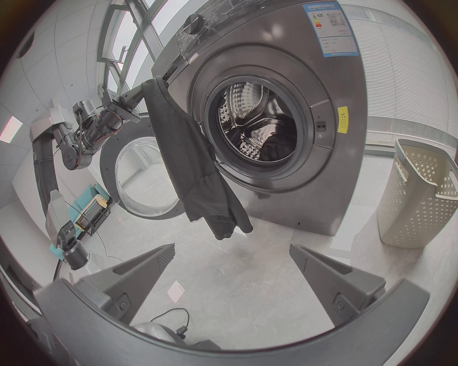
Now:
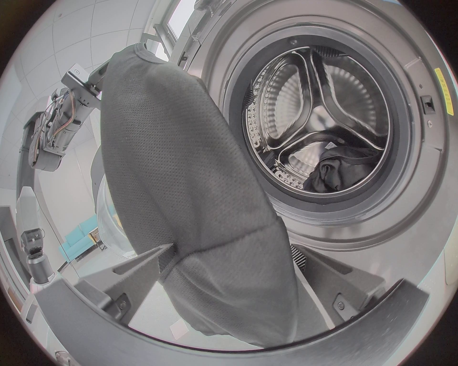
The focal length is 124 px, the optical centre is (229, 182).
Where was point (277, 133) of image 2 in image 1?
[243, 115]
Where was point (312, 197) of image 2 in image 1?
[259, 164]
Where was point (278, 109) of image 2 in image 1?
[244, 96]
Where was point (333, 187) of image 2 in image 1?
[272, 158]
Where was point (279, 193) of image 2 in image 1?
[239, 160]
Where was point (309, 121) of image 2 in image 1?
[265, 109]
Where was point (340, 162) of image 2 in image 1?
[276, 144]
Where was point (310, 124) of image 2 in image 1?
[267, 110]
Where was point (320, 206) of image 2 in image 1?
[262, 169]
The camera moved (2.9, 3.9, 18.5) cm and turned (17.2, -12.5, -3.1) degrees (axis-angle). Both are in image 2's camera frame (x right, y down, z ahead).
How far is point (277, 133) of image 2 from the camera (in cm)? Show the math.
Same point in image 1: (243, 115)
Lens distortion: too large to triangulate
Depth: about 47.8 cm
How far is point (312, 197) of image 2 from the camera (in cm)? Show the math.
Same point in image 1: (259, 164)
Lens distortion: too large to triangulate
Depth: about 24.9 cm
